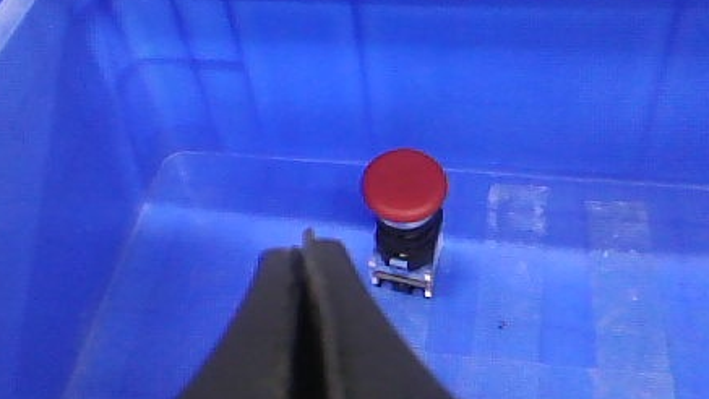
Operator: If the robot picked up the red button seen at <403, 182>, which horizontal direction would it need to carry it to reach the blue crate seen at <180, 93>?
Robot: left
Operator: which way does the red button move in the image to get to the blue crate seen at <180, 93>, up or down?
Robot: up
